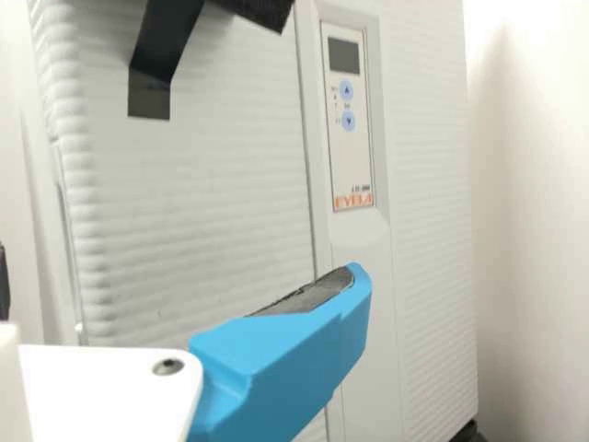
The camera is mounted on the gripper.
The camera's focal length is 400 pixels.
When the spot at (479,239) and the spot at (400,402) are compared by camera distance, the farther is the spot at (479,239).
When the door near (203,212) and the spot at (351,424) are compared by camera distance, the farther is the spot at (351,424).
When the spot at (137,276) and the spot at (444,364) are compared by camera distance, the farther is the spot at (444,364).
